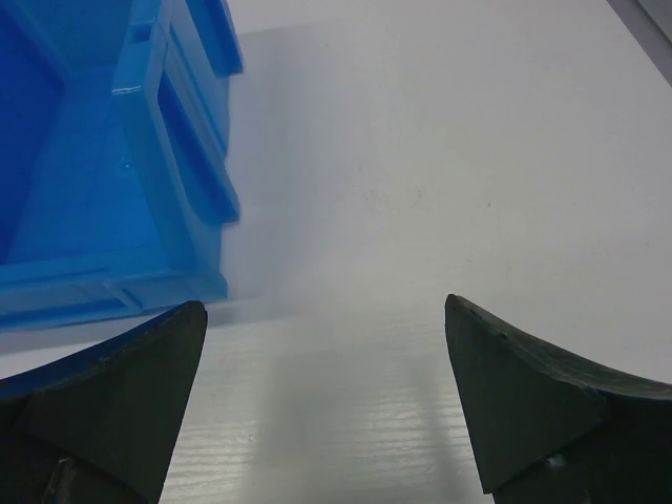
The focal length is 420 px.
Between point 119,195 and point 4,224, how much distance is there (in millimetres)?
66

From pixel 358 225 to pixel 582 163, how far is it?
0.14 m

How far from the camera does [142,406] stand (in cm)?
10.2

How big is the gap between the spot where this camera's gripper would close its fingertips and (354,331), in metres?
0.06

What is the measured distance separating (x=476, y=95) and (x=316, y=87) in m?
0.11

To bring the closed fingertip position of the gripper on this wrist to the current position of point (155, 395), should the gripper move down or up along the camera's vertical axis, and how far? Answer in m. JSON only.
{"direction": "down", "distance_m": 0.018}

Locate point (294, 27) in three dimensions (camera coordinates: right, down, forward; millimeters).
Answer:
(-35, -185, 335)

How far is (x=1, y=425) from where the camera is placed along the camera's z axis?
0.196 ft

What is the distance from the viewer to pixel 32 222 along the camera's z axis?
24.9 centimetres

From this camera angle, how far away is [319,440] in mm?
180

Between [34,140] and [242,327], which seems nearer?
[242,327]

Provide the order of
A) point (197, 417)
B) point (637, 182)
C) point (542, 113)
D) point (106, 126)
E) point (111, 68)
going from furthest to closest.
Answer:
point (111, 68)
point (106, 126)
point (542, 113)
point (637, 182)
point (197, 417)

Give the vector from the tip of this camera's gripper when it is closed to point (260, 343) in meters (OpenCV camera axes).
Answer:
(-0.033, 0.024, 0.054)

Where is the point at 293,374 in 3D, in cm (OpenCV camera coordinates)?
(-2.1, 5.6, 19.5)

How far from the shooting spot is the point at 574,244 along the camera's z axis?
21.8 cm

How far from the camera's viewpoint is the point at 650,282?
8.03 inches

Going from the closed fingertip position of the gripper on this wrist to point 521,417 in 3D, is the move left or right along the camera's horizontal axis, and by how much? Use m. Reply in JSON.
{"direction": "right", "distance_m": 0.044}

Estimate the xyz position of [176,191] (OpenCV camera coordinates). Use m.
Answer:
(-0.060, -0.024, 0.154)

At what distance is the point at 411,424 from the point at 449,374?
29 mm

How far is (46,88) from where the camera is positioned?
294mm

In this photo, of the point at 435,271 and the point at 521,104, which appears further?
the point at 521,104

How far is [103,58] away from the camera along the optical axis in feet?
1.04

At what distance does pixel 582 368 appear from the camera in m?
0.08

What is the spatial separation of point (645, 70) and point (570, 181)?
0.393 feet

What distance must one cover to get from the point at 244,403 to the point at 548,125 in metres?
0.24

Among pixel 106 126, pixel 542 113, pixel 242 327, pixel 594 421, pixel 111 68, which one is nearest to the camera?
pixel 594 421

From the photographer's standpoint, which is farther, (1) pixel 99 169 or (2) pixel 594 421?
(1) pixel 99 169
